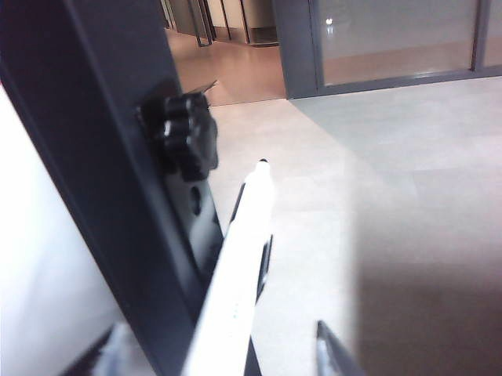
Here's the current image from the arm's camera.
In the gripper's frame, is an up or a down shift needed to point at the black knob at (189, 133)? up
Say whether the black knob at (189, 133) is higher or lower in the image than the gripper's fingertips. higher
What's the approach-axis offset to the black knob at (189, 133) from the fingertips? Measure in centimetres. 1.7 centimetres
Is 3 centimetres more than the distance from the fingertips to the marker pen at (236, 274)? yep
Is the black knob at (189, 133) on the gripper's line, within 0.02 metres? nope
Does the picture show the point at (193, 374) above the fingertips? nope
